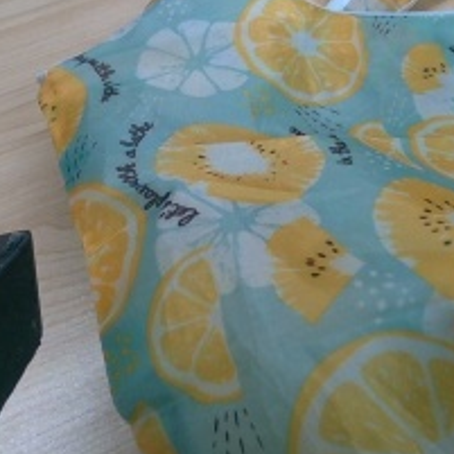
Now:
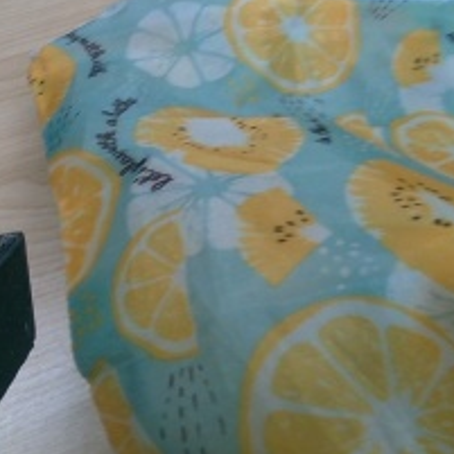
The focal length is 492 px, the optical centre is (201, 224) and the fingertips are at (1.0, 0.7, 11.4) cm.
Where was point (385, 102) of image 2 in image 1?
[400, 109]
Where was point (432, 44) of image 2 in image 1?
[437, 55]
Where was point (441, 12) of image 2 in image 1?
[439, 27]
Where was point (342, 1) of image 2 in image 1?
[346, 17]
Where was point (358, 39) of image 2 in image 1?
[365, 52]
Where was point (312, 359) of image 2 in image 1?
[358, 400]
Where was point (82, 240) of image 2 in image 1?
[110, 278]
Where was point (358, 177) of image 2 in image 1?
[384, 200]
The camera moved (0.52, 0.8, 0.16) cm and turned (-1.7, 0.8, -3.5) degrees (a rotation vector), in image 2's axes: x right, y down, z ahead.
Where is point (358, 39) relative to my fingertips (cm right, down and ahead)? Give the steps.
Same point in image 1: (365, 52)
Lens distortion: small
With the camera's turn undone = (365, 52) rotated by (1.7, -0.8, 3.5) degrees = (370, 47)
Disparity in x = 370 - 358 = 12 px
Pixels from centre = 370 - 201 = 169 px
Depth = (focal length * move right - pixels from centre * move ahead) / disparity = (492 * 0.52 - 169 * 0.16) / 12 = (255.84 - 27.04) / 12 = 228.8 / 12 = 19.1 cm
Right of the camera = (x - centre x) * depth / focal length = (358 - 201) * 19.1 / 492 = 6.1 cm
Down from the camera = (y - centre y) * depth / focal length = (39 - 224) * 19.1 / 492 = -7.2 cm
From the fingertips = (right, down, depth) - fingertips = (6.1, -7.2, 19.1) - (1.0, 0.7, 11.4) = (5.1, -7.9, 7.7) cm
Between the fingers? no
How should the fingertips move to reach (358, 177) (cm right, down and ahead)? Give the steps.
Same point in image 1: (384, 200)
Lens distortion: small
With the camera's turn undone = (384, 200) rotated by (1.7, -0.8, 3.5) degrees = (378, 196)
Disparity in x = 378 - 358 = 20 px
Pixels from centre = 378 - 201 = 177 px
Depth = (focal length * move right - pixels from centre * move ahead) / disparity = (492 * 0.52 - 177 * 0.16) / 20 = (255.84 - 28.32) / 20 = 227.52 / 20 = 11.4 cm
Right of the camera = (x - centre x) * depth / focal length = (358 - 201) * 11.4 / 492 = 3.6 cm
Down from the camera = (y - centre y) * depth / focal length = (177 - 224) * 11.4 / 492 = -1.1 cm
From the fingertips = (right, down, depth) - fingertips = (3.6, -1.1, 11.4) - (1.0, 0.7, 11.4) = (2.6, -1.8, 0.0) cm
Between the fingers? maybe
